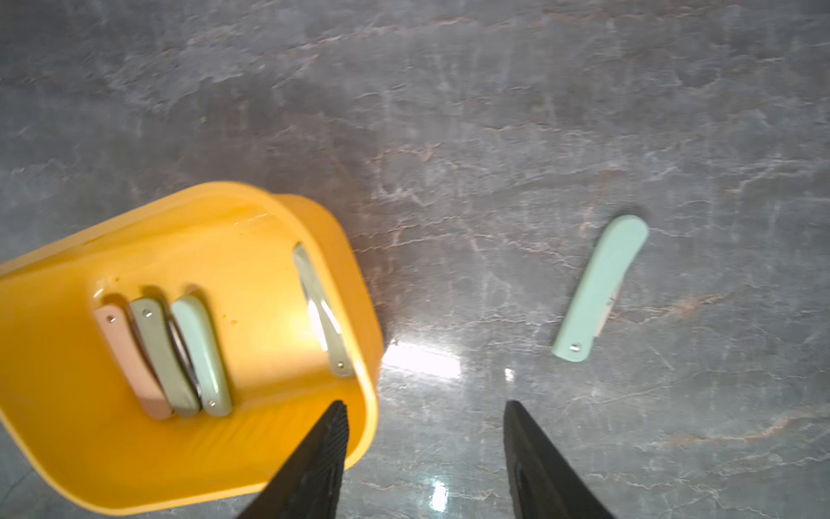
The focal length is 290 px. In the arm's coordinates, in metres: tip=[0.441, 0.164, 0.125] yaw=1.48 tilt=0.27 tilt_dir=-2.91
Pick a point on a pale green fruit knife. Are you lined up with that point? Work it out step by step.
Pale green fruit knife: pixel (627, 231)
Spot straight below the gripper: (436, 293)
Gap right in the picture ≈ 0.113 m
Gap up in the picture ≈ 0.044 m
Picture right, in the arm's axes = (cos(yaw), sin(yaw)) = (cos(1.48), sin(1.48)) = (0.091, 0.996)
Picture up, in the arm's axes = (-sin(yaw), cos(yaw)) = (-0.996, 0.091)
Move = gap right × picture right + gap up × picture up = 0.113 × (0.091, 0.996) + 0.044 × (-0.996, 0.091) = (-0.034, 0.117) m
Target = tip + move = (0.441, 0.164) + (-0.034, 0.117) = (0.407, 0.281) m
Length of the move = √((-0.034)² + 0.117²) = 0.122 m
Lined up (within 0.02 m)? 0.122 ≥ 0.02, so no
